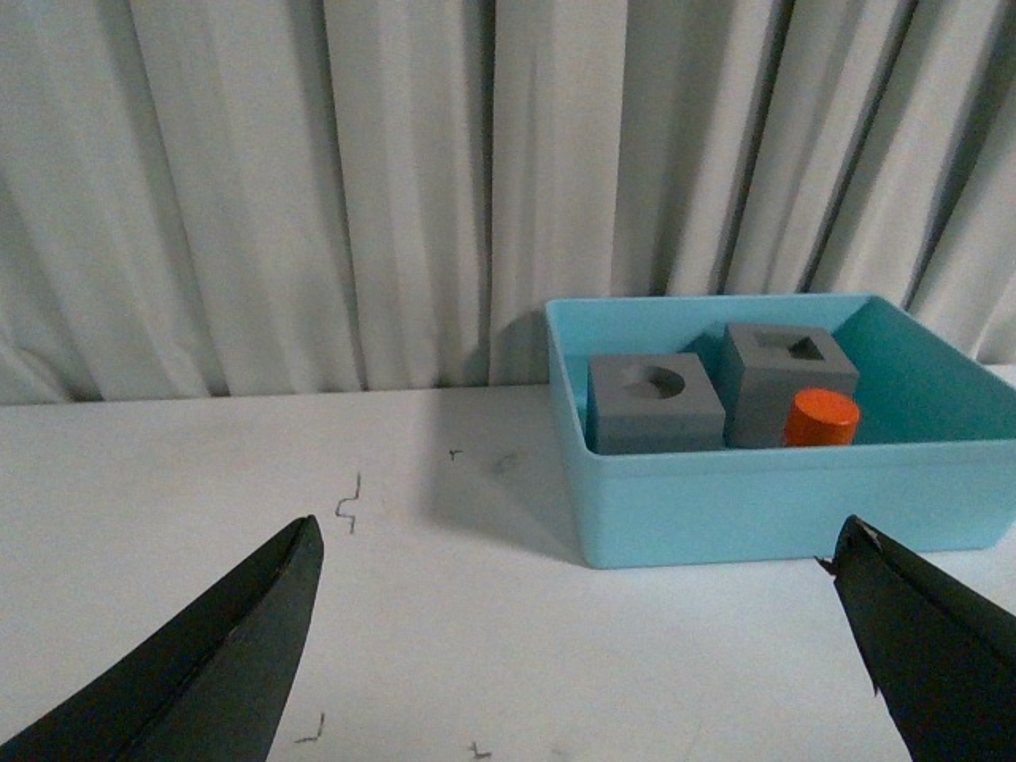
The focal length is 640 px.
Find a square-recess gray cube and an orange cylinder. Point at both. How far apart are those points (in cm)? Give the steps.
Square-recess gray cube: pixel (654, 404), depth ≈ 45.1 cm
Orange cylinder: pixel (823, 416), depth ≈ 43.9 cm
Offset in the image plane ≈ 11.5 cm
Depth offset = 45.1 - 43.9 = 1.2 cm
Straight-line distance = sqrt(offset in the image plane^2 + depth offset^2) = sqrt(11.5^2 + 1.2^2) = 11.6 cm
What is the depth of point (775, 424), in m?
0.523
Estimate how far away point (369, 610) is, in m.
0.409
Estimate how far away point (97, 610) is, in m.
0.412
